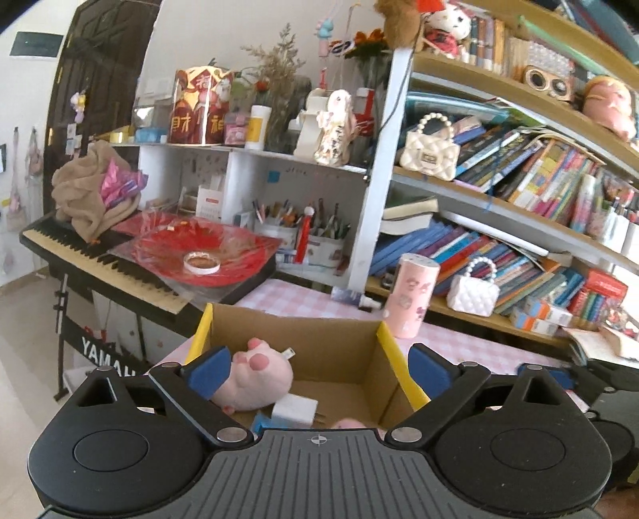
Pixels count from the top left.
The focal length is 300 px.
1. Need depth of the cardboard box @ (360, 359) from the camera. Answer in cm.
approx. 42.3 centimetres
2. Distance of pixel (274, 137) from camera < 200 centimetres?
yep
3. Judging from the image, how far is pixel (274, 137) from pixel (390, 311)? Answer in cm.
approx. 56.2 centimetres
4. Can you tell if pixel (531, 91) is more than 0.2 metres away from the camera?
yep
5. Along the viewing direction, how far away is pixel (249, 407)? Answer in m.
approx. 0.338 metres
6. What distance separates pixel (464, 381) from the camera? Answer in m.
approx. 0.082 metres
